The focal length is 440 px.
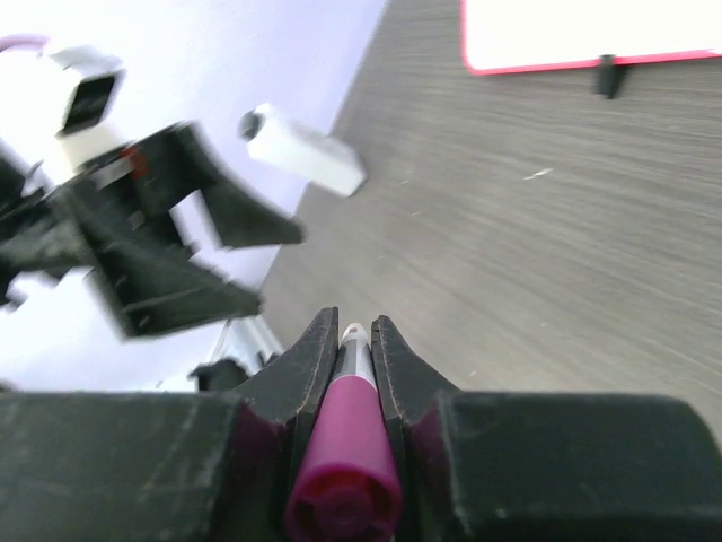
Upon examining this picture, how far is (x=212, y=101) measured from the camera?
2.323ft

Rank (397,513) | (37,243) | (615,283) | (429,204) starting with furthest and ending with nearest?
(429,204) → (615,283) → (37,243) → (397,513)

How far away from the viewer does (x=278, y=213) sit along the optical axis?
1.118 ft

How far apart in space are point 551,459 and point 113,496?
0.105 feet

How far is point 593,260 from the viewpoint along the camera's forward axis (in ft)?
1.20

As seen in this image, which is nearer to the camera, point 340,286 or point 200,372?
point 200,372

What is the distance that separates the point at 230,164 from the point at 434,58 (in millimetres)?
384

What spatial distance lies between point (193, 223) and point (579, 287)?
63.8cm

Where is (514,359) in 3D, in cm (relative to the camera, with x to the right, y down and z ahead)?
(13.8, 8.1, 39.8)

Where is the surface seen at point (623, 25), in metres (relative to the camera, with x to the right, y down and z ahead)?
(0.211, -0.198, 0.353)

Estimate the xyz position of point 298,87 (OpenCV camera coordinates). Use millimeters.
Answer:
(-112, -317, 764)

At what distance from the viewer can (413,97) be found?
601 mm

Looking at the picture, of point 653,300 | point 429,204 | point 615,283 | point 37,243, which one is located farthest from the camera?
point 429,204

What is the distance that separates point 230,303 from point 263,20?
604 mm

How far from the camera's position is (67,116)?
242mm

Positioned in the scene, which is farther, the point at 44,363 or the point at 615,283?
the point at 44,363

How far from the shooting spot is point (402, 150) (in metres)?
0.59

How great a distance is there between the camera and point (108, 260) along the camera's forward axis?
0.820 ft

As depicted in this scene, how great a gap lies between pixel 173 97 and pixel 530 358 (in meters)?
0.63

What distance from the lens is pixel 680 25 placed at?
12.68 inches

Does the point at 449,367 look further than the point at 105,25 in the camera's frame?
No

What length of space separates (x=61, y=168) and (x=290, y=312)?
0.48 m

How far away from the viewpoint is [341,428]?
0.234ft
